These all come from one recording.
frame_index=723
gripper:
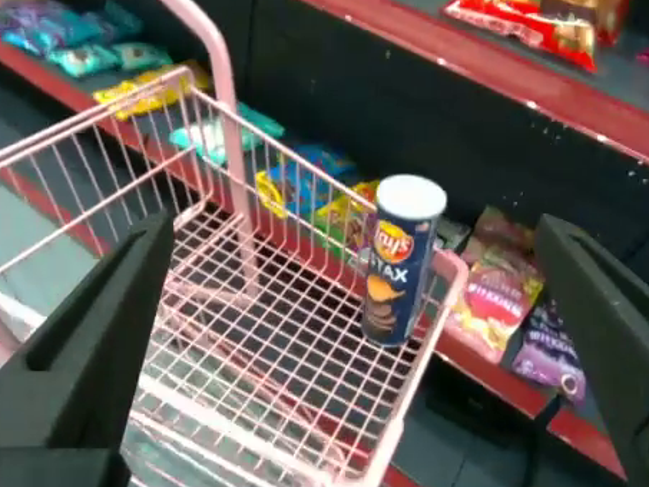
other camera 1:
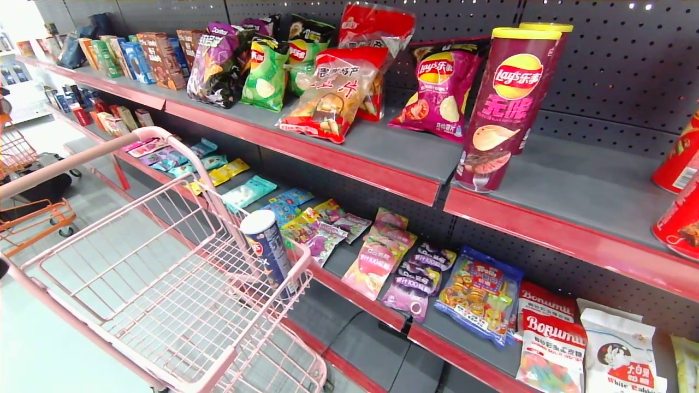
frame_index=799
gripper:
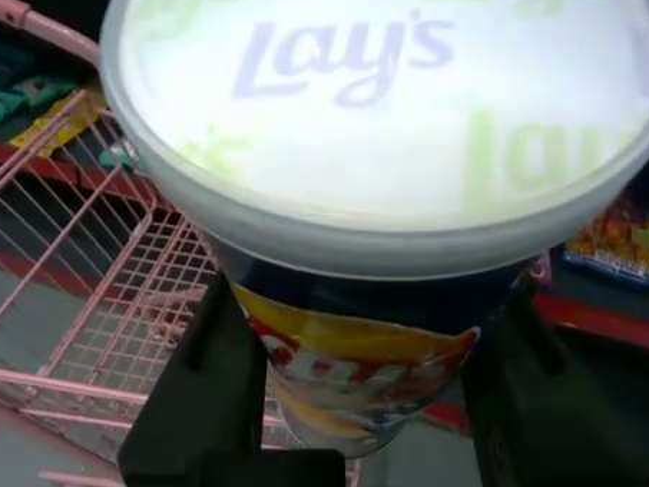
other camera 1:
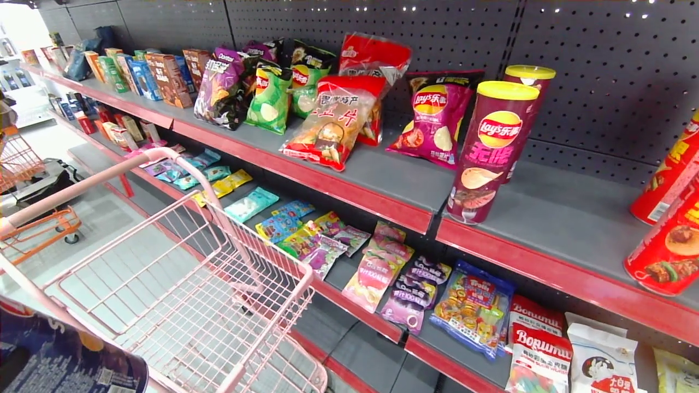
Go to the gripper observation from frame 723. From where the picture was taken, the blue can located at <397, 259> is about 19 inches away.
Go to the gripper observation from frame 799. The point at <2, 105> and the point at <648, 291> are 51 inches apart.
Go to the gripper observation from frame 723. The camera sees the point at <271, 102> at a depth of 42 inches.
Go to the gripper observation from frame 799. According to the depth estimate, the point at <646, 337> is 28 inches from the camera.
